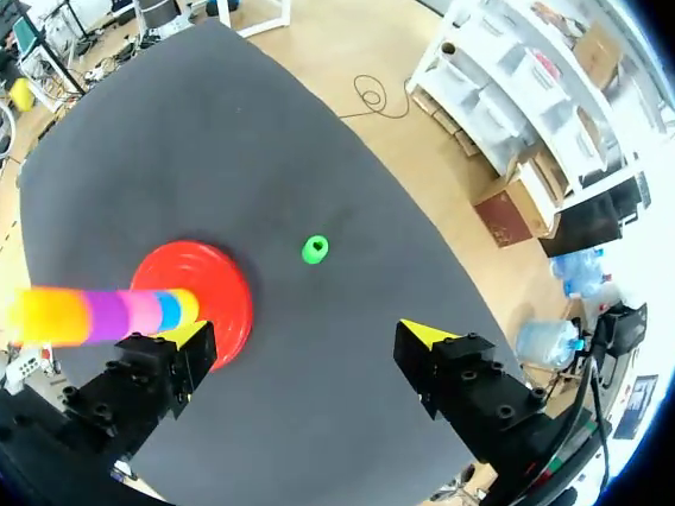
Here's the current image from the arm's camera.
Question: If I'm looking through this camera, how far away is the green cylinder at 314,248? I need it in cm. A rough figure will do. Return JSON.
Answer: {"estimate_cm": 27}

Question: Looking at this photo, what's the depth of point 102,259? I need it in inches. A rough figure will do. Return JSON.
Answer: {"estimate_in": 10}

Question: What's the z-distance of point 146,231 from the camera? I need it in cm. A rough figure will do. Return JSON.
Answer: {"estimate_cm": 28}

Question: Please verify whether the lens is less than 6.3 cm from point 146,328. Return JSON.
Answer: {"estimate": false}

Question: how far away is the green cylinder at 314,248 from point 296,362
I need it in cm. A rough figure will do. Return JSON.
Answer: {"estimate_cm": 15}

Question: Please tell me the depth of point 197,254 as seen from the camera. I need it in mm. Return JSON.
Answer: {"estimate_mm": 267}

